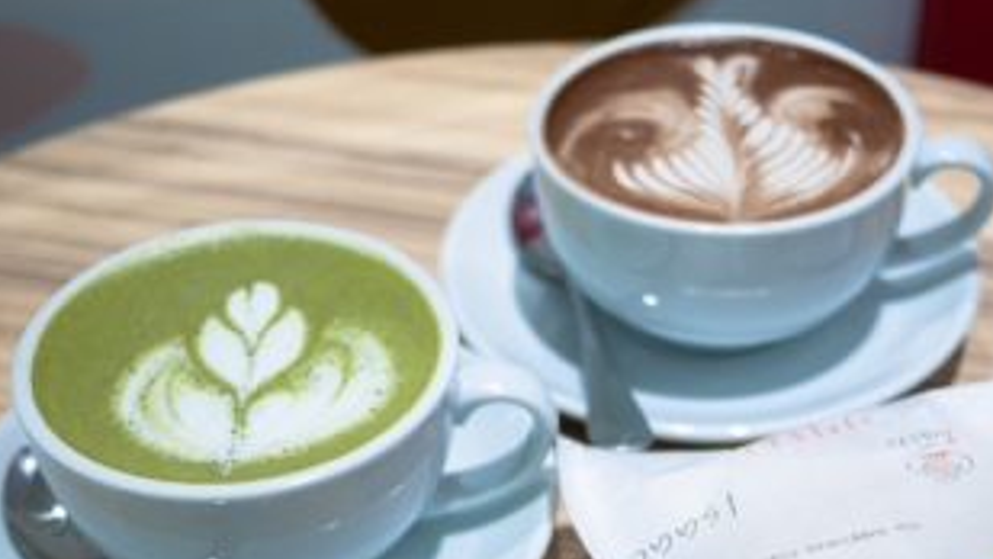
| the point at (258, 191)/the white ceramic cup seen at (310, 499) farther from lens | the point at (258, 191) |
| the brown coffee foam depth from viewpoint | 70 cm |
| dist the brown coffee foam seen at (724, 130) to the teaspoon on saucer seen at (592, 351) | 8 cm |
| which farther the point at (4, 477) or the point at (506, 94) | the point at (506, 94) |
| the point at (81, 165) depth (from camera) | 77 cm |
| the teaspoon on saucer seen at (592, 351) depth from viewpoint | 68 cm |
